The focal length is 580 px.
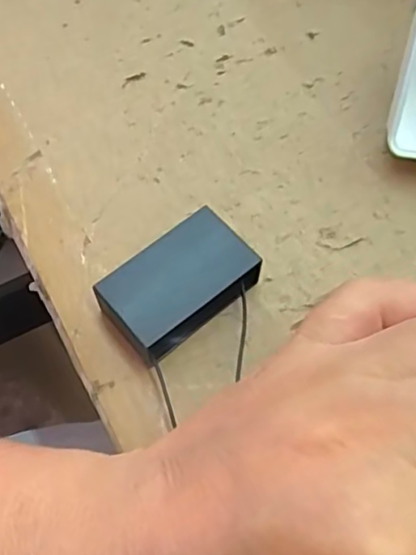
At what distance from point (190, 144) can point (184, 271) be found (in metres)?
0.068

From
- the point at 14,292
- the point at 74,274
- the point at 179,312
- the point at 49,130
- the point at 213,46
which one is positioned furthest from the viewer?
the point at 14,292

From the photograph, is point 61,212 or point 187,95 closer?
point 61,212

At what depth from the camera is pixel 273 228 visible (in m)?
0.216

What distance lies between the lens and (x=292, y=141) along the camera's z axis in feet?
0.767

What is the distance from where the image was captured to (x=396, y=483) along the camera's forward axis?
0.096 meters

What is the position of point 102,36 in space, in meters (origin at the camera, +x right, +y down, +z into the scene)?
(-0.047, -0.107, 0.259)

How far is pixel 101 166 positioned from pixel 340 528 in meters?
0.168

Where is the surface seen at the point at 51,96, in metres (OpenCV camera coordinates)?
(-0.065, -0.075, 0.240)

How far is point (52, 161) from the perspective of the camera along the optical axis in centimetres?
22.6

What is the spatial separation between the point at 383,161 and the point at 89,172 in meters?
0.113

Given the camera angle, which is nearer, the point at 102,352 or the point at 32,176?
the point at 102,352

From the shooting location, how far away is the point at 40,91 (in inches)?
9.52

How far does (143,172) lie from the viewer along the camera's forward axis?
22.4 cm

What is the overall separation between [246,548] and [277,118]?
0.587ft

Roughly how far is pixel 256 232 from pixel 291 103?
2.50 inches

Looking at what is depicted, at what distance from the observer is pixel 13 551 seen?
0.126 metres

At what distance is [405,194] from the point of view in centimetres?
22.2

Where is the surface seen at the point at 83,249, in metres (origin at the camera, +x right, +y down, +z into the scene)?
(-0.045, -0.010, 0.209)

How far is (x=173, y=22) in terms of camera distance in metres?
0.263

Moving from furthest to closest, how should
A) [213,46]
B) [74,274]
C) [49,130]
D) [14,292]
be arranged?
[14,292], [213,46], [49,130], [74,274]

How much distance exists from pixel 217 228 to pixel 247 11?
0.128 metres

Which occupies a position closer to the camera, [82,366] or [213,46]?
[82,366]
